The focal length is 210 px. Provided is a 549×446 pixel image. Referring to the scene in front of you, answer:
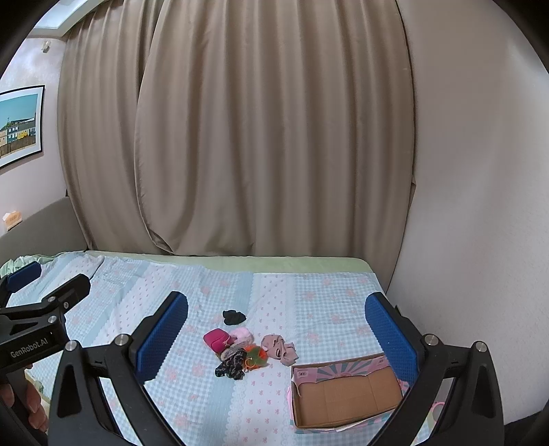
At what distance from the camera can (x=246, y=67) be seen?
63.9 centimetres

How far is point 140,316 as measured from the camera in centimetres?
63.6

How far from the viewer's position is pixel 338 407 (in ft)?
1.221

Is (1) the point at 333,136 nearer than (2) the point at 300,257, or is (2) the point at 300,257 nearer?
(1) the point at 333,136

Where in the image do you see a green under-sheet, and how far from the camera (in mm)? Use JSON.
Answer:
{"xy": [240, 262], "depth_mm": 964}

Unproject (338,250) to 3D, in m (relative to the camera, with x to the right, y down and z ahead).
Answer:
(0.303, 0.085, 1.007)

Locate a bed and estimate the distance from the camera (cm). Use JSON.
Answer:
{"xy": [309, 285], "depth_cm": 81.3}

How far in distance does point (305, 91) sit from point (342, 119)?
0.176 metres

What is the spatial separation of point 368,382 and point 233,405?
0.358m

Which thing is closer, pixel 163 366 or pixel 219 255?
pixel 163 366

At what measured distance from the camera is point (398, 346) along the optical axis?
0.229 feet

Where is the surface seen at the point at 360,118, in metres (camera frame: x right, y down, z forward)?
(0.325, -0.442, 0.690)

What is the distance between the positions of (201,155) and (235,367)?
2.660ft

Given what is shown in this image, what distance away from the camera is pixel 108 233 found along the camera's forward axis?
1026 millimetres

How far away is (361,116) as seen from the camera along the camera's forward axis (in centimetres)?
68.5

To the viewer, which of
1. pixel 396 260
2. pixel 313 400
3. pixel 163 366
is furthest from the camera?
pixel 396 260

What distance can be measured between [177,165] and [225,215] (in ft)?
1.052

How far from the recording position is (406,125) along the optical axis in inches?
25.87

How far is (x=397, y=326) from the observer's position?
0.075m

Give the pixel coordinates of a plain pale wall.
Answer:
(480,206)
